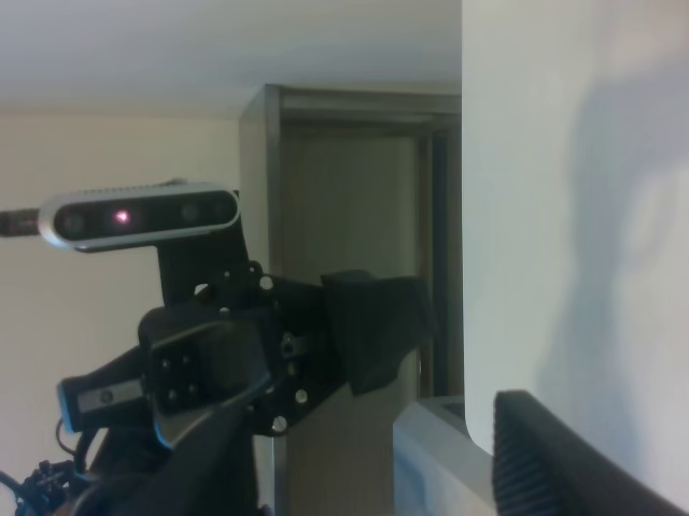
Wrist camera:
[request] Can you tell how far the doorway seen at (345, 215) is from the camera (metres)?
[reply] 0.832m
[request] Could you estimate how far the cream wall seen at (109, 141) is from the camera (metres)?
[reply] 0.779m
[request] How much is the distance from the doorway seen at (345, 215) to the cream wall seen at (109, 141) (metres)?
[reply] 0.298m
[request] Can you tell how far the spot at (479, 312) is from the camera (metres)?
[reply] 0.346m
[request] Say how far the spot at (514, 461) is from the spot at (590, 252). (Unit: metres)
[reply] 0.176m
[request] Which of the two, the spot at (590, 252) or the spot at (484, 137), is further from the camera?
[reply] the spot at (484, 137)
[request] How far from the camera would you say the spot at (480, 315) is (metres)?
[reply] 0.345m
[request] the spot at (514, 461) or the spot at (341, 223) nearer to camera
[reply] the spot at (514, 461)
